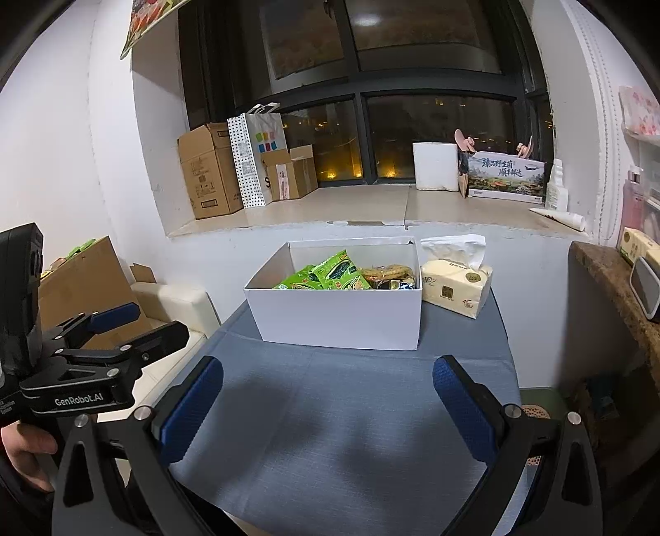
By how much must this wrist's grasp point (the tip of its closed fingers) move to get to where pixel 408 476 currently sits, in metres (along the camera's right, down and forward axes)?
(0.095, 0.183, 0.090)

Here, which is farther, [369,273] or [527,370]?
[527,370]

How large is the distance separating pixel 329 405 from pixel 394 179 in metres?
0.975

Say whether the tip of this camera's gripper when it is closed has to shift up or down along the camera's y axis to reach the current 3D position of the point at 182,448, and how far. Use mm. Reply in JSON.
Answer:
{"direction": "down", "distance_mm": 23}

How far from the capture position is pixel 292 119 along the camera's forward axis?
1.015m

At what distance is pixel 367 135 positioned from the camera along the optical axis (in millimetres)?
937

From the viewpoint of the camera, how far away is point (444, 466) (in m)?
0.217

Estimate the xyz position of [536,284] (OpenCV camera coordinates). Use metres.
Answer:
(0.561, -0.003, 0.499)

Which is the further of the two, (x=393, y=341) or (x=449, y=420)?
(x=393, y=341)

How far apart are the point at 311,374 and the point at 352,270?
7.52 inches

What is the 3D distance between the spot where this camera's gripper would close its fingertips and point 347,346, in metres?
0.299

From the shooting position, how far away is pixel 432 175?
0.791 meters

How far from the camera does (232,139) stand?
83.4 centimetres

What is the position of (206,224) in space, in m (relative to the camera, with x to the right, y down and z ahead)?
(-0.455, -0.232, 0.879)

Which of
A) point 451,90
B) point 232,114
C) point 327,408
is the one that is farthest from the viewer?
point 232,114

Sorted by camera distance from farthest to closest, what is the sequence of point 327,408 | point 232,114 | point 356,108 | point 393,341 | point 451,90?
point 232,114 > point 356,108 > point 451,90 > point 393,341 > point 327,408

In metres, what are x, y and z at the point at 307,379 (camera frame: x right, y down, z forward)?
(-0.028, 0.146, 0.376)

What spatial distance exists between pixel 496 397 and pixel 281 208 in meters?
0.837

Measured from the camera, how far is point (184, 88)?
80.2cm

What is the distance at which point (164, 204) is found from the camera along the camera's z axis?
0.854 meters

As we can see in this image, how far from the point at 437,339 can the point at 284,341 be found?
0.273 m

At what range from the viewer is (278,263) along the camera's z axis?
0.531m

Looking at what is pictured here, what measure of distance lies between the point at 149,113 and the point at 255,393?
1.102 metres

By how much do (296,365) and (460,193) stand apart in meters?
0.777

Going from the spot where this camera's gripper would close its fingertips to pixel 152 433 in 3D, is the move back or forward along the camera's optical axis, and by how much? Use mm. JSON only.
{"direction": "back", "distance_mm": 71}

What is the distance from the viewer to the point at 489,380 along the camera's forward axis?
302 mm

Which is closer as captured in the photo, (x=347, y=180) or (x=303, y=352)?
(x=303, y=352)
